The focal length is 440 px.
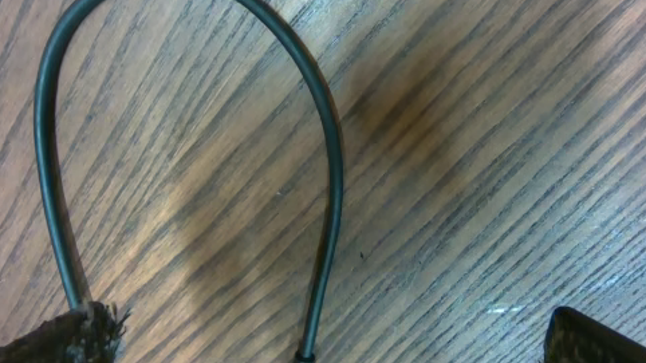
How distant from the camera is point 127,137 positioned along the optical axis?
133mm

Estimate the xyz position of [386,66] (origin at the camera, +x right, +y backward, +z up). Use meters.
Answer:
(0.017, -0.115, 0.031)

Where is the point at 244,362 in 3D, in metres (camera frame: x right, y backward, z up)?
(-0.027, -0.152, -0.062)

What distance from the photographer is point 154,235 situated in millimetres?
142

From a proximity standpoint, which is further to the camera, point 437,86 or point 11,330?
point 11,330

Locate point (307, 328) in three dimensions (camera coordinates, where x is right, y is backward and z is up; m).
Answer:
(-0.005, -0.142, -0.047)

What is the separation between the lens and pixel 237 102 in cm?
12.4

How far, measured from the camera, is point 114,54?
0.125 meters

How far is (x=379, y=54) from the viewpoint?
11.4 cm

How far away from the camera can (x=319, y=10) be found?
0.113 metres

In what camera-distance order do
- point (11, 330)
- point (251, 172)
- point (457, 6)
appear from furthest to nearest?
1. point (11, 330)
2. point (251, 172)
3. point (457, 6)

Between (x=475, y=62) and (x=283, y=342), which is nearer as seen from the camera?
(x=475, y=62)

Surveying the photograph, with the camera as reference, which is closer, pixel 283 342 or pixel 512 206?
pixel 512 206

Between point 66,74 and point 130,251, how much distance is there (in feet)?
0.191

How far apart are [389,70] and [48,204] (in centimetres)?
11.6

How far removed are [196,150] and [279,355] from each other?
0.074m

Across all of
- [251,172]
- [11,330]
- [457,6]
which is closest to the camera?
[457,6]

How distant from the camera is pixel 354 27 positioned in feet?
0.372

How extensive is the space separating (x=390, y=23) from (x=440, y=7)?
1.3cm

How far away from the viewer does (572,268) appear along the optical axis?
0.408 feet

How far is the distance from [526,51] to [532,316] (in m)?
0.079

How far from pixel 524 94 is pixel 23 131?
14.9 cm

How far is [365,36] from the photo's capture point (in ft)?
0.373
